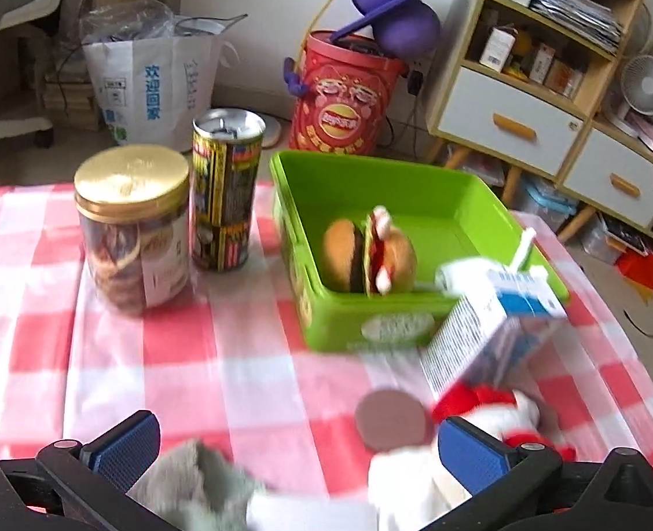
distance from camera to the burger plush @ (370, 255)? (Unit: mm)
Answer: 313 millimetres from the camera.
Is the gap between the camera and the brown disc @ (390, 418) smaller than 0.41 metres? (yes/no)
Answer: Yes
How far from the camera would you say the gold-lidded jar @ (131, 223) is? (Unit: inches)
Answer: It's 10.0 inches away.
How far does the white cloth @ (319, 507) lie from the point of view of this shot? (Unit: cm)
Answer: Its depth is about 19.6 centimetres.
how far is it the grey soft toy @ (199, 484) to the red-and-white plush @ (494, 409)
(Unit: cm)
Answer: Around 18.6 centimetres.
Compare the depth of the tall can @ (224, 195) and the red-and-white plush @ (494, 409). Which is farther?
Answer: I think the tall can.
